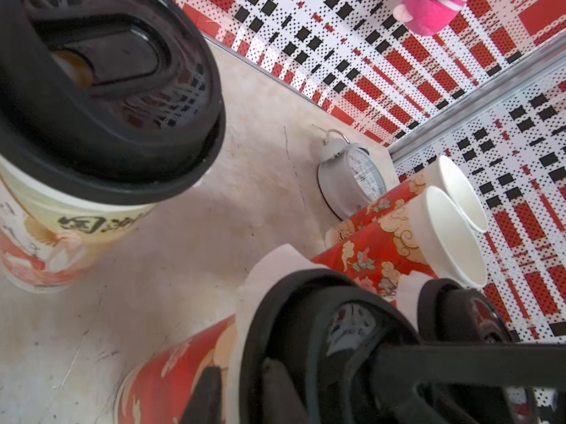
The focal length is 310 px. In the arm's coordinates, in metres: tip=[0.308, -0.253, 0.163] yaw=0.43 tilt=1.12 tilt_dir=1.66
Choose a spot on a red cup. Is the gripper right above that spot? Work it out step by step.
Red cup: at (162, 389)
Where the gripper would land: (240, 379)
Gap right in the image ≈ 0.006 m (measured parallel to the ground, though from here the point appears left of the landing spot)
Gap up in the image ≈ -0.001 m
Image right, in the arm's axes = (cos(yaw), sin(yaw)) = (cos(0.43), sin(0.43)) = (0.909, 0.417)
Image up, in the arm's axes = (-sin(yaw), cos(yaw)) = (-0.417, 0.909)
Move = gap right * image right + gap up * image up = 0.006 * (0.909, 0.417) + (-0.001) * (-0.417, 0.909) = (0.006, 0.002) m
Target = tip + move = (0.308, -0.253) + (0.006, 0.002) = (0.314, -0.251) m
Distance to move = sqrt(0.006^2 + 0.002^2) = 0.006 m
Lined up (within 0.02 m)? 0.006 < 0.02, so yes
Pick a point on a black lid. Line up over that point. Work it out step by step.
Black lid: at (343, 327)
Where the gripper would land: (240, 379)
Gap right in the image ≈ 0.026 m
Gap up in the image ≈ 0.013 m
Image right, in the arm's axes = (cos(yaw), sin(yaw)) = (cos(0.43), sin(0.43)) = (0.909, 0.417)
Image up, in the arm's axes = (-sin(yaw), cos(yaw)) = (-0.417, 0.909)
Move = gap right * image right + gap up * image up = 0.026 * (0.909, 0.417) + 0.013 * (-0.417, 0.909) = (0.018, 0.023) m
Target = tip + move = (0.308, -0.253) + (0.018, 0.023) = (0.326, -0.230) m
Distance to move = sqrt(0.018^2 + 0.023^2) = 0.029 m
Already lined up (within 0.02 m)? 0.029 >= 0.02, so no
